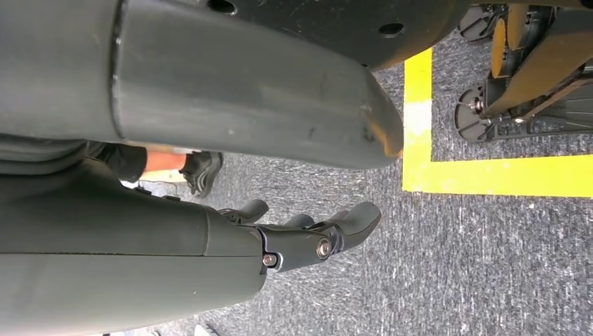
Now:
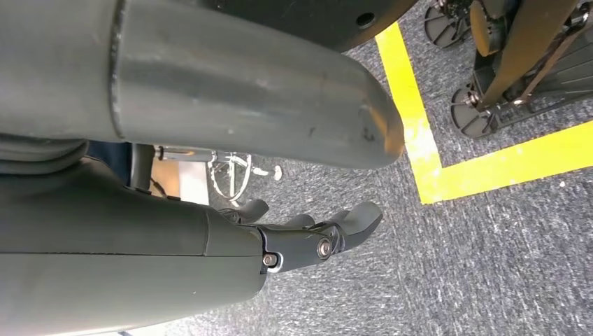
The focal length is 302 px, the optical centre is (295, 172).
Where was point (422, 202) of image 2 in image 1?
[403, 188]
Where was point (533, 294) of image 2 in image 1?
[472, 291]
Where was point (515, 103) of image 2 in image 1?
[516, 120]
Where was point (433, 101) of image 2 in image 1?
[442, 94]
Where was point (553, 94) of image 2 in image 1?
[555, 120]
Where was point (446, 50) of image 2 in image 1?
[471, 44]
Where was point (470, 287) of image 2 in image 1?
[422, 273]
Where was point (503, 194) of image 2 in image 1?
[478, 200]
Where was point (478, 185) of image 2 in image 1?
[458, 186]
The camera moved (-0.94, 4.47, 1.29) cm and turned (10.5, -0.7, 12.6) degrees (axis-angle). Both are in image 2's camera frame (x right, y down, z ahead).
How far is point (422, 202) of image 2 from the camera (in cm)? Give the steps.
Same point in image 1: (403, 188)
Lens distortion: small
With the camera's turn undone = (403, 188) rotated by (-10.5, 0.7, -12.6) degrees = (416, 219)
Disparity in y = 219 - 202 = 17 px
Pixels from centre = 219 - 172 = 47 px
Depth = (focal length · move down - pixels from centre · move ahead) / disparity = (302 · 4.47 - 47 · 1.29) / 17 = (1349.94 - 60.63) / 17 = 1289.31 / 17 = 75.8 cm
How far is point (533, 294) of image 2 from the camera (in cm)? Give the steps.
Same point in image 1: (472, 291)
Lens distortion: small
With the camera's turn undone = (472, 291) rotated by (-10.5, 0.7, -12.6) degrees = (522, 314)
Disparity in y = 314 - 294 = 20 px
Pixels from centre = 314 - 172 = 142 px
Depth = (focal length · move down - pixels from centre · move ahead) / disparity = (302 · 4.47 - 142 · 1.29) / 20 = (1349.94 - 183.18) / 20 = 1166.76 / 20 = 58.3 cm
